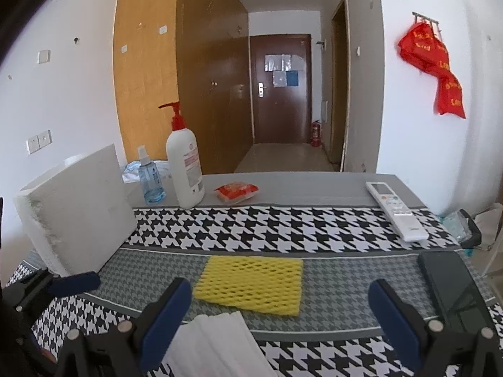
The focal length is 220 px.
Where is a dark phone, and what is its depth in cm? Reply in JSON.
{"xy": [452, 292], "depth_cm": 18.3}
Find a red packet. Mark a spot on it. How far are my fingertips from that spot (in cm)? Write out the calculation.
Where the fingertips would meet: pixel (281, 277), depth ≈ 12.9 cm
Red packet: pixel (237, 191), depth ≈ 38.3 cm
Ahead = object depth - fingertip depth = 38.3 - 12.9 = 25.4 cm
Right of the fingertips ≈ -7.7 cm
Down from the fingertips ≈ -8.4 cm
Straight-line distance = sqrt(ahead^2 + right^2 + down^2) = sqrt(25.4^2 + (-7.7)^2 + (-8.4)^2) = 27.8 cm
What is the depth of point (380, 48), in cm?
87.3
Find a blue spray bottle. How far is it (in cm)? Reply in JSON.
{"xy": [150, 179], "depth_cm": 39.3}
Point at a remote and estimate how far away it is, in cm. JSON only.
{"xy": [397, 211], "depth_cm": 32.1}
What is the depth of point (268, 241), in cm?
30.1
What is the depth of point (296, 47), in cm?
277.4
